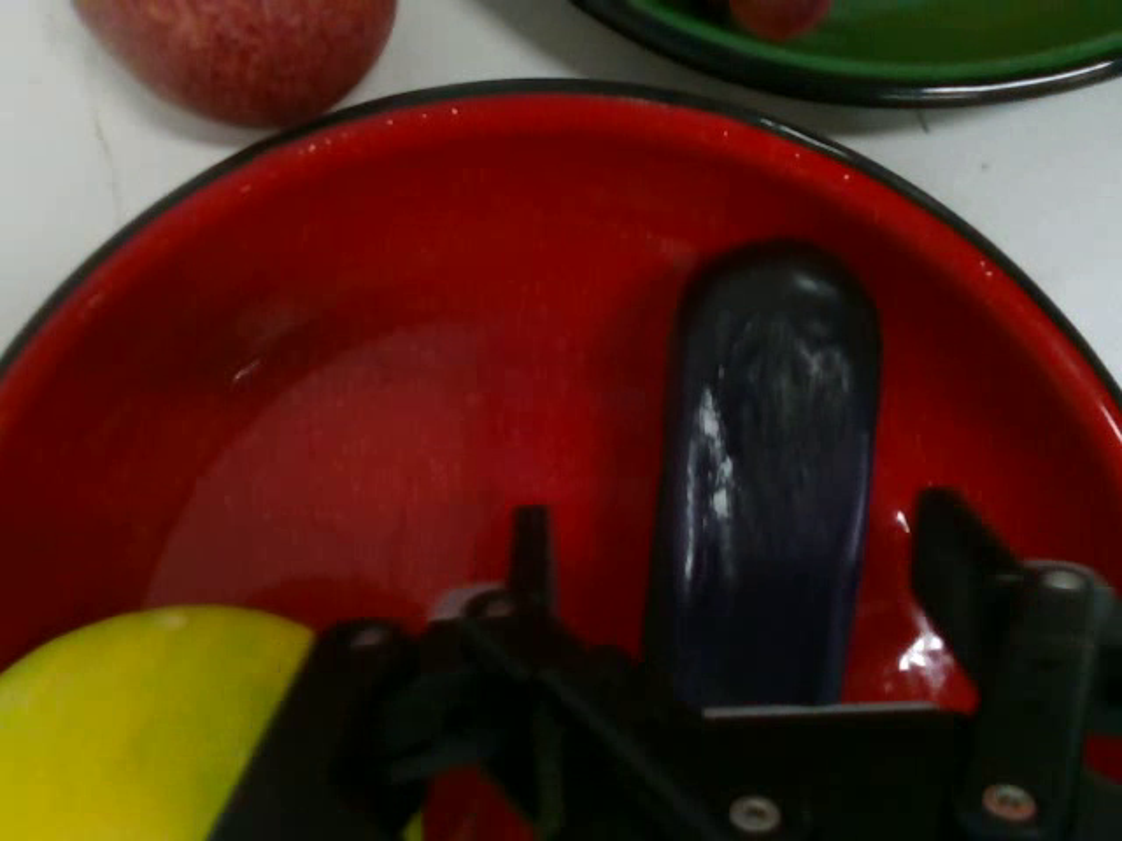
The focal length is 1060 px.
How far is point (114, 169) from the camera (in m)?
0.23
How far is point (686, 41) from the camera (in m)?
0.20
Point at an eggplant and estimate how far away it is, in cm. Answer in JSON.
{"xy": [770, 475], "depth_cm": 17.9}
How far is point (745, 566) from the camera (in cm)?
17.9
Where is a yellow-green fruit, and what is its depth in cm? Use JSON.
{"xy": [142, 719], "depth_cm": 15.9}
